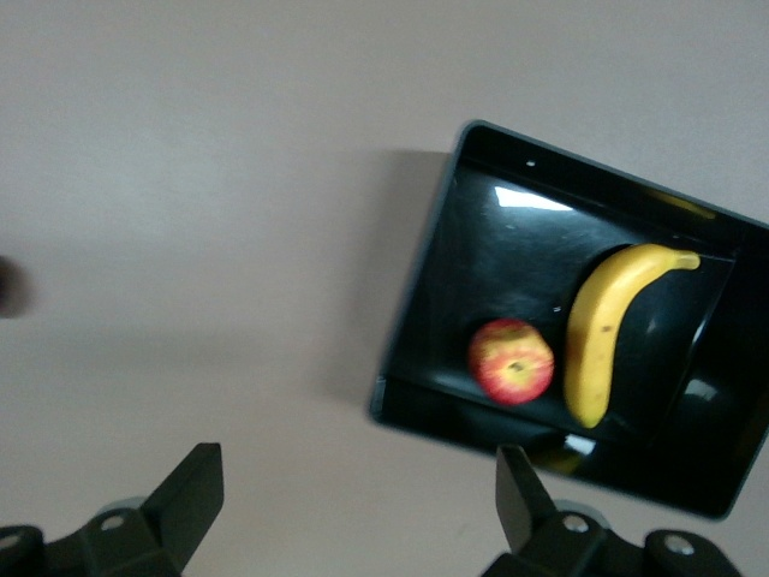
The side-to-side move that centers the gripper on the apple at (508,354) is 4 in right.
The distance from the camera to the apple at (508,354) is 16 in.
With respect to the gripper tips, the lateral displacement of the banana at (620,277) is 9 in right.
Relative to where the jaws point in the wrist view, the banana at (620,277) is 2 in up.
